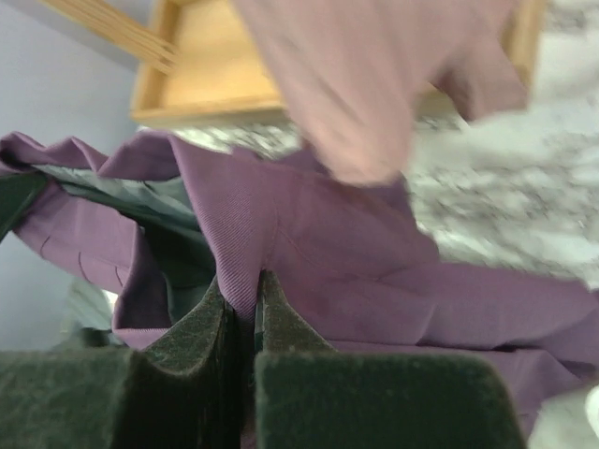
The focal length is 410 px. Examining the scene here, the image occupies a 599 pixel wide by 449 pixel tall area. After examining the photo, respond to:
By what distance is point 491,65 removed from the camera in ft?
0.750

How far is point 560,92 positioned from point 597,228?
12.4 cm

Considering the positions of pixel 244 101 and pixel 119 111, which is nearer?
pixel 244 101

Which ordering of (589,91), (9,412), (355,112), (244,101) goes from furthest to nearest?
(244,101) → (589,91) → (355,112) → (9,412)

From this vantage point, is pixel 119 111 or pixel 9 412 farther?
pixel 119 111

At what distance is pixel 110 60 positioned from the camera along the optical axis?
27.21 inches

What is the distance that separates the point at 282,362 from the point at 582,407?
1.289ft

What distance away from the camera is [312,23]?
13.7cm

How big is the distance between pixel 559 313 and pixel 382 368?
0.307m

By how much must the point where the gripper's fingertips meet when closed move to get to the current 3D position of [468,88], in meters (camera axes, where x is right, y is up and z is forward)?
(0.113, 0.097, 0.091)

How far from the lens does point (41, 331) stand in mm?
740

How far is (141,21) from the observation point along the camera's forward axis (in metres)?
0.676

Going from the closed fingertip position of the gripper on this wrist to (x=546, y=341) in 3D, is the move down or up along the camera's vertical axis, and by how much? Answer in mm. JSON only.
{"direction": "down", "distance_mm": 62}

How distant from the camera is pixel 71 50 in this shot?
0.637 m

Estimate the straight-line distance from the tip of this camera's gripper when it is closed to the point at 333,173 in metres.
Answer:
0.057

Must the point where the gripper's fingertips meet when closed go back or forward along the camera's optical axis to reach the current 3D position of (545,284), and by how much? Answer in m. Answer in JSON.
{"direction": "forward", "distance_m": 0.156}

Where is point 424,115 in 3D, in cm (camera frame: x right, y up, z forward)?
(12.9, 11.4, 43.5)

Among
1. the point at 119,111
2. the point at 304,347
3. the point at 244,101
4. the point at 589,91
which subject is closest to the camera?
the point at 304,347

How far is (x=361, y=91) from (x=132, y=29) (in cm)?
59.7

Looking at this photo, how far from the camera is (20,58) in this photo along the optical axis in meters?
0.581

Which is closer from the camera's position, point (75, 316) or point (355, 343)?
point (355, 343)

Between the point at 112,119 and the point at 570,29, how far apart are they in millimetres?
682

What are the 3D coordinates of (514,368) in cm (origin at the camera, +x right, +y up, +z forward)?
(14.3, -9.6, 28.0)

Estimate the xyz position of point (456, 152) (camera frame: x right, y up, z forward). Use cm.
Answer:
(15.3, 7.1, 41.2)

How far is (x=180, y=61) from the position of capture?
2.189ft

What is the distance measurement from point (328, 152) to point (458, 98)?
12.7 cm

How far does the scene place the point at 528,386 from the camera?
292 mm
